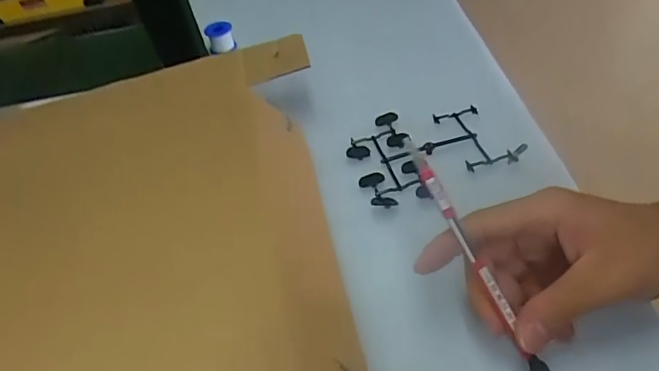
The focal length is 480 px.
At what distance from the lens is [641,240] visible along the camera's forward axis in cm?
24.5

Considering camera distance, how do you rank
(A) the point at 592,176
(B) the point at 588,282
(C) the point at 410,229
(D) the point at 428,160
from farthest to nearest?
(A) the point at 592,176
(D) the point at 428,160
(C) the point at 410,229
(B) the point at 588,282

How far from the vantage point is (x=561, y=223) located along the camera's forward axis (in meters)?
0.247

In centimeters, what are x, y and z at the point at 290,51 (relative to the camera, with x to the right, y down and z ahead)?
(-3.4, -11.5, 41.5)

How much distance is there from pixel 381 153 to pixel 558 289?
174mm

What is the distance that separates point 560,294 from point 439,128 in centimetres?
18.5

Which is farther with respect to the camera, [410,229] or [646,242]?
[410,229]

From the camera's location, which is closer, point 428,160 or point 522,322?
point 522,322

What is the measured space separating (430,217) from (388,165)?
0.057 metres

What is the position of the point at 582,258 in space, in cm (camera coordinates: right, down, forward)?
(12.9, 3.7, 24.7)

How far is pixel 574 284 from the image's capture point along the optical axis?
0.243 metres

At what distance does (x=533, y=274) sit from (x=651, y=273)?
5.8 centimetres

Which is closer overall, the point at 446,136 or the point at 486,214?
the point at 486,214

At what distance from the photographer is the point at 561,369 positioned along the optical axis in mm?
258

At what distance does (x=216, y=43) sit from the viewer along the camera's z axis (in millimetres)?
512

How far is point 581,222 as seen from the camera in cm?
24.6

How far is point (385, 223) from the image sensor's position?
0.341 m

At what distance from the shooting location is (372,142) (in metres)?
0.393

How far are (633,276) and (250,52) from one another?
1.057 ft

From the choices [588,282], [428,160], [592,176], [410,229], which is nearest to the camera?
[588,282]

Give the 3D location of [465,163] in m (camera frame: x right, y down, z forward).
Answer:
(0.103, -0.016, 0.364)

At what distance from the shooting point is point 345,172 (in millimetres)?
373

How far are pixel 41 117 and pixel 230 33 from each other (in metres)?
0.195
